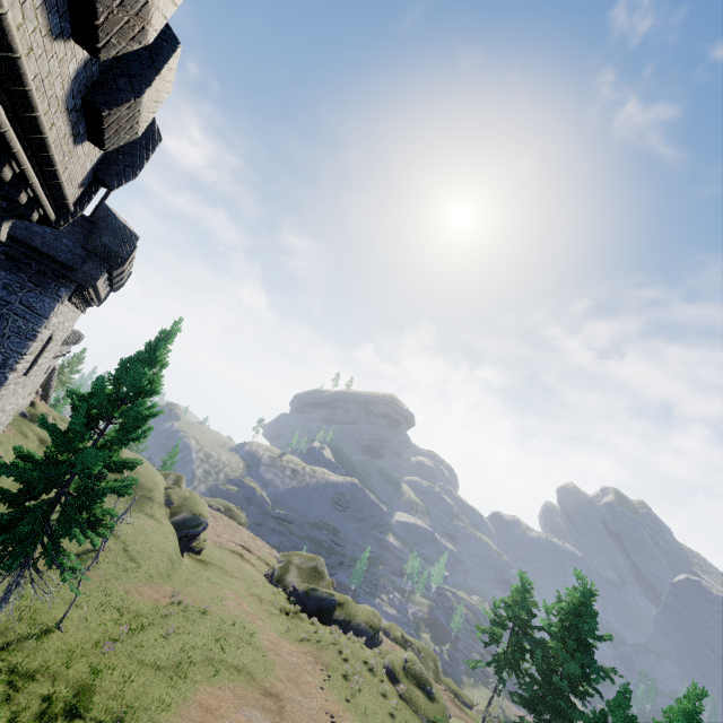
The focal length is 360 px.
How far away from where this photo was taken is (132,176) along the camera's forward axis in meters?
8.12

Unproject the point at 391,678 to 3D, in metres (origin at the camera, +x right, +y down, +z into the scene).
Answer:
(2.35, 24.90, 28.41)

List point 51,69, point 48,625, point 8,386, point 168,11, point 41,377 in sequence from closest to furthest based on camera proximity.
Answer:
point 51,69, point 168,11, point 8,386, point 48,625, point 41,377

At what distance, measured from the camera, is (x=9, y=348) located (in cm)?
1434

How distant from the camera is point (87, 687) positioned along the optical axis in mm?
15469

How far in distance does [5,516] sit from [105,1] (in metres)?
15.1

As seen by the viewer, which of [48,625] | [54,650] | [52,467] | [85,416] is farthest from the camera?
[48,625]

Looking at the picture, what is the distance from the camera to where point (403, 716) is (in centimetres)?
2473

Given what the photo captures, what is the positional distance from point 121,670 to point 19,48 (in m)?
24.1

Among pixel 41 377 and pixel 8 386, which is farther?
pixel 41 377

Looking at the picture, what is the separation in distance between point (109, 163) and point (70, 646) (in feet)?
73.8

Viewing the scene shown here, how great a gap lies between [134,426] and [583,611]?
94.5ft

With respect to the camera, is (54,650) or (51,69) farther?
(54,650)

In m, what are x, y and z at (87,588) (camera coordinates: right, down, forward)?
(-17.77, 14.69, 23.45)

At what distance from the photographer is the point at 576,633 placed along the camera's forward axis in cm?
2344

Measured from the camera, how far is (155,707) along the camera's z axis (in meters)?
16.6

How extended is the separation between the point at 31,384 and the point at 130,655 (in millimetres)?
15907

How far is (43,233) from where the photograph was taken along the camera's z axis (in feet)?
47.2

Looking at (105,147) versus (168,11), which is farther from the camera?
(105,147)

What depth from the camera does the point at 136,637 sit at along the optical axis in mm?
20891

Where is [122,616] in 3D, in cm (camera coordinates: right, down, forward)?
(-1470, 1567, 2223)

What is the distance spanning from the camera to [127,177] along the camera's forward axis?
26.3 feet

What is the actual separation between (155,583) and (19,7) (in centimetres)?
3592
